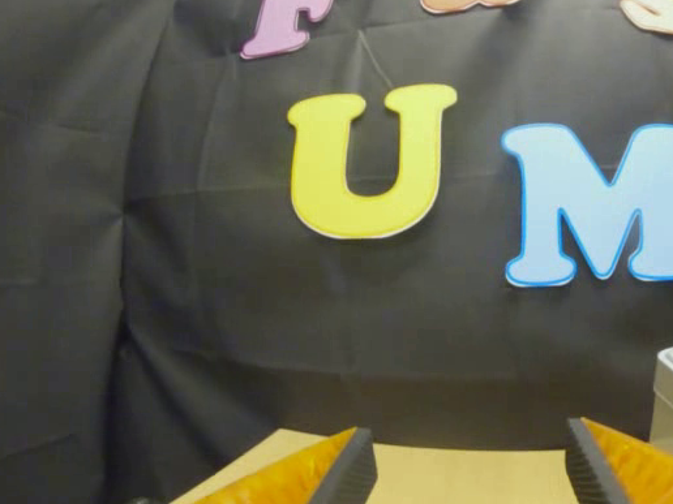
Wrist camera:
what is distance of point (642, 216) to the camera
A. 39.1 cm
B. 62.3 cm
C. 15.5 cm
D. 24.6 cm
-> B
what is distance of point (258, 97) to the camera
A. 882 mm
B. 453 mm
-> A
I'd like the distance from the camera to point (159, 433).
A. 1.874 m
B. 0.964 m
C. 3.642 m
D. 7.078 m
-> B
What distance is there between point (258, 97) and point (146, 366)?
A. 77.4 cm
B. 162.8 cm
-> A
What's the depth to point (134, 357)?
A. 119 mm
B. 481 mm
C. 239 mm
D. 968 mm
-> D
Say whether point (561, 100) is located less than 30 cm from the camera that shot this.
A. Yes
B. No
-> B
